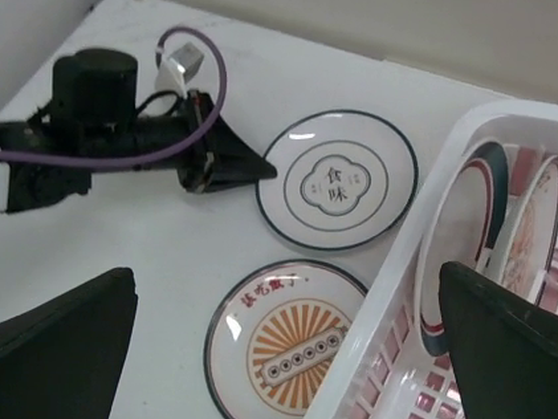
Estimate the camera's range to the point at (455, 93).
a. 0.419 meters
b. 0.878 meters
c. 1.271 meters
d. 0.606 meters
d. 0.606 meters
Depth of the point at (174, 370) from the viewer?
a. 0.531 meters
b. 1.533 meters
c. 0.313 meters
d. 0.903 meters
a. 0.531 meters
Checking: how far is the point at (475, 410) from my camera right now?
a. 0.042 meters
b. 0.070 meters
c. 0.116 meters
d. 0.191 meters
c. 0.116 meters
Please report the distance between the lens and the point at (483, 336).
a. 0.527 meters
b. 0.240 meters
c. 0.109 meters
c. 0.109 meters
Distance from camera to the point at (263, 263): does it exceed 0.3 meters?
a. No
b. Yes
b. Yes
Depth to the point at (502, 47), please.
a. 0.304 meters
b. 0.546 meters
c. 0.169 meters
b. 0.546 meters
Tell me the distance from the viewpoint to the point at (279, 206).
a. 0.312 meters
b. 0.166 meters
c. 0.587 meters
c. 0.587 meters
